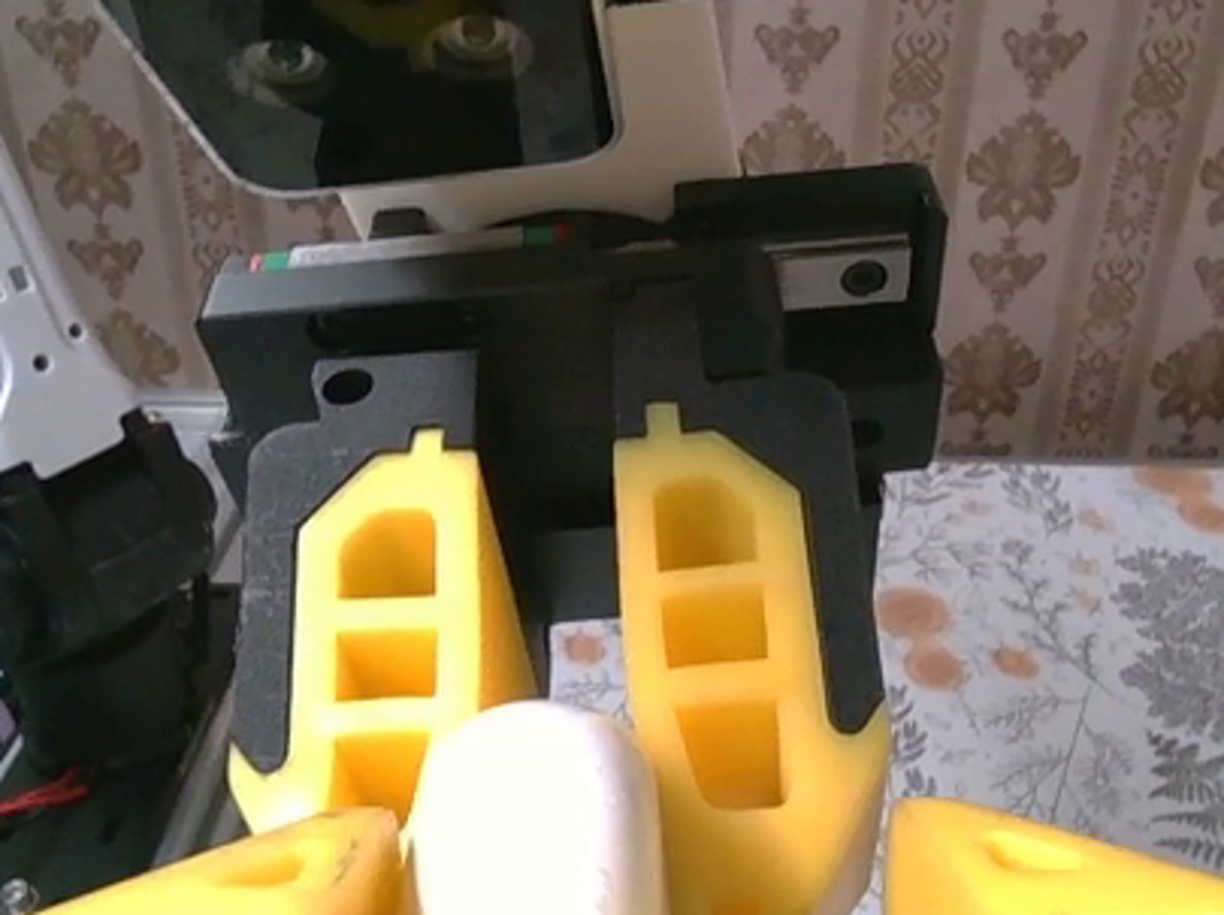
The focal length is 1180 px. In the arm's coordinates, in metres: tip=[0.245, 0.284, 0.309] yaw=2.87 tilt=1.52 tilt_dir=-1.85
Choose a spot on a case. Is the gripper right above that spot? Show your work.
Case: pixel (539, 898)
Going straight down, the gripper lands at: (649, 859)
Gap right in the picture ~ -0.008 m
Gap up in the picture ~ -0.009 m
Picture right, in the arm's axes = (cos(yaw), sin(yaw)) = (cos(2.87), sin(2.87)) = (-0.963, 0.268)
Picture up, in the arm's axes = (-sin(yaw), cos(yaw)) = (-0.268, -0.963)
Move = gap right * picture right + gap up * picture up = -0.008 * (-0.963, 0.268) + (-0.009) * (-0.268, -0.963) = (0.010, 0.007) m
Target = tip + move = (0.245, 0.284) + (0.010, 0.007) = (0.255, 0.291) m
Distance to move = sqrt(0.010**2 + 0.007**2) = 0.012 m
Lined up (within 0.02 m)? 0.012 < 0.02, so yes
